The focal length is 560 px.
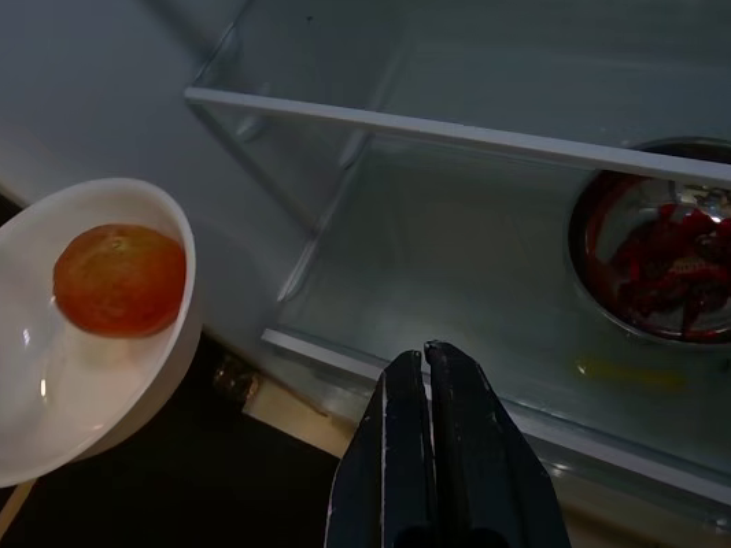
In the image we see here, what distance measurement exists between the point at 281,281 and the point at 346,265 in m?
0.094

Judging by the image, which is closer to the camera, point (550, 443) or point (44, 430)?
point (44, 430)

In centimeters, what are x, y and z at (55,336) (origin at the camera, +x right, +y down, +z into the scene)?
(-17.5, 3.5, 31.6)

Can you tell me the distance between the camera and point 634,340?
40.5 centimetres

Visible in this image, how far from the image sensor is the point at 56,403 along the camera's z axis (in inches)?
11.87

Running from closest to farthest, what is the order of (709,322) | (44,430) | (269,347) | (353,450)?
(353,450)
(44,430)
(709,322)
(269,347)

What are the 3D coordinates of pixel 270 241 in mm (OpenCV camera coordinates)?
(-87, -30, 516)

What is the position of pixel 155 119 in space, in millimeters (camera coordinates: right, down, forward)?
(-144, -106, 383)

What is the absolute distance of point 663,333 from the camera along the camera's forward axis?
0.404m

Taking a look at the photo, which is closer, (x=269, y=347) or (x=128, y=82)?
(x=128, y=82)

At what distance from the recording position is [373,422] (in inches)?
3.24

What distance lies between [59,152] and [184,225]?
11.3 centimetres

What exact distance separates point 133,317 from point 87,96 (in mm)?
151

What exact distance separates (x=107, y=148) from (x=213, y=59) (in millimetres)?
108

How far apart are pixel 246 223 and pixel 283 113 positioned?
145mm

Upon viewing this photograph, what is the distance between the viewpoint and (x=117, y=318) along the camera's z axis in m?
0.281

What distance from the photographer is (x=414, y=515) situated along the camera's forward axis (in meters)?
0.067

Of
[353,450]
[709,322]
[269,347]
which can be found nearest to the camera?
[353,450]

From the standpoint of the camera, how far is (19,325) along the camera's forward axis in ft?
1.034

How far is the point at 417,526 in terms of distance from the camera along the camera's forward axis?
66 millimetres

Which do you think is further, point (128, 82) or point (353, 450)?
point (128, 82)

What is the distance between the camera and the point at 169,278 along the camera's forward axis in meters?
0.286

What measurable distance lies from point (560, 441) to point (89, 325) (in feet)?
1.100
